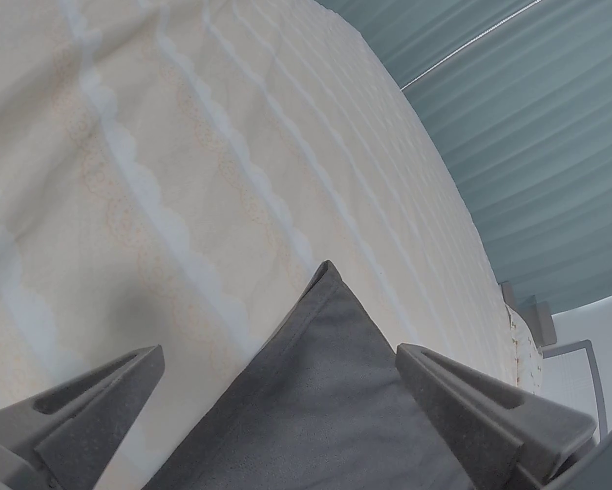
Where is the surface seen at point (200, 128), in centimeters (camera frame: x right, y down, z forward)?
(-6.9, -7.7, 14.8)

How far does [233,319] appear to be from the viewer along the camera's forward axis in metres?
0.129

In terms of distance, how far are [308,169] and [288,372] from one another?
6.49 inches

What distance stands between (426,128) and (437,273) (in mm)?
1139

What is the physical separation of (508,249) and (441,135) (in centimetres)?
78.3

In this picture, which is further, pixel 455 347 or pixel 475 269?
pixel 475 269

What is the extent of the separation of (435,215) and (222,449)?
547 millimetres

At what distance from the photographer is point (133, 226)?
0.104 m

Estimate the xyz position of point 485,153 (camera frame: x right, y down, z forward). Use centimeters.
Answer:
(94.8, -45.5, 113.3)

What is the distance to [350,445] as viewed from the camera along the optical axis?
0.153m

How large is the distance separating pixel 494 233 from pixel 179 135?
1659 millimetres

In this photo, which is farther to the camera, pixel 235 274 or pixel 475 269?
pixel 475 269

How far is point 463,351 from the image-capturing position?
15.91 inches

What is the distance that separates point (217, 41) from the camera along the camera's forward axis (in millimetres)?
189

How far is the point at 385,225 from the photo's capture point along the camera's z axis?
0.993 ft

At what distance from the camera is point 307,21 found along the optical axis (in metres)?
0.423

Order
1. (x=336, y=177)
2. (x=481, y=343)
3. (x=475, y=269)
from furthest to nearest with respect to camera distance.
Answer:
(x=475, y=269) → (x=481, y=343) → (x=336, y=177)

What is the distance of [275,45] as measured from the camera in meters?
0.270

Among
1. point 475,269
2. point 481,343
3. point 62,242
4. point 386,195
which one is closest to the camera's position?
point 62,242

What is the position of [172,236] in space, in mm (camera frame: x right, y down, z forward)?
(-67, -4, 117)

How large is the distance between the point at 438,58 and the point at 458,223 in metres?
0.906

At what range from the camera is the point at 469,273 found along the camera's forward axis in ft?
2.019

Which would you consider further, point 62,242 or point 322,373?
point 322,373
